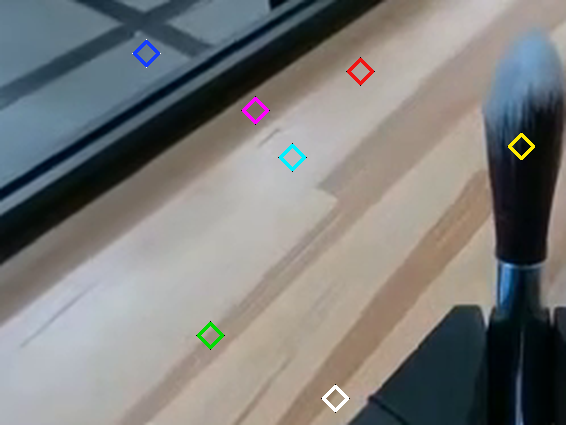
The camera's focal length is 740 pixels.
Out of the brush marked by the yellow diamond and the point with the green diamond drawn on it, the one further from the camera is the point with the green diamond drawn on it.
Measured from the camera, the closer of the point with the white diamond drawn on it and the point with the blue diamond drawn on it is the point with the white diamond drawn on it.
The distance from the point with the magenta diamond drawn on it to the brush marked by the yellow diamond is 0.285 m.
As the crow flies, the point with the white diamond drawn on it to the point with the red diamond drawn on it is 0.194 m.
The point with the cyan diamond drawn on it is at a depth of 0.342 m.
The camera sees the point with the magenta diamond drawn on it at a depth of 0.369 m.
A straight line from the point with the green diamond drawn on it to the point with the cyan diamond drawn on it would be 0.099 m long.
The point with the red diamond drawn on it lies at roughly 0.387 m from the camera.
